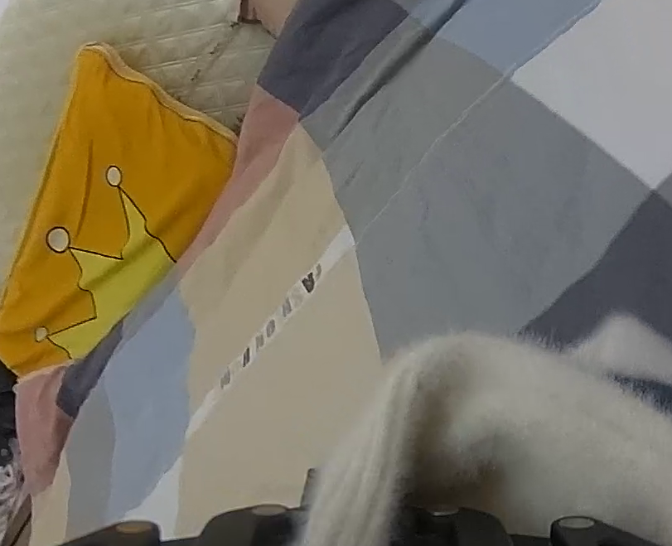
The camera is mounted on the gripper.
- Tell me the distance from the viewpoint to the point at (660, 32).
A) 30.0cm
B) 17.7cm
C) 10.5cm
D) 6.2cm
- A
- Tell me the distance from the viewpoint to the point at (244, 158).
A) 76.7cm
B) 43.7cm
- A
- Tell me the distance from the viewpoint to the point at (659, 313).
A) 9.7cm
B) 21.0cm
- B
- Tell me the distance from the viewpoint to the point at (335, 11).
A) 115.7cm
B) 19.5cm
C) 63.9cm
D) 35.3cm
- C
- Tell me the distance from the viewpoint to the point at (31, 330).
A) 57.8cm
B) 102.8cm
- B
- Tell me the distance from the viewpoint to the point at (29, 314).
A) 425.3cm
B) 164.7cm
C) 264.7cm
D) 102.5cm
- D
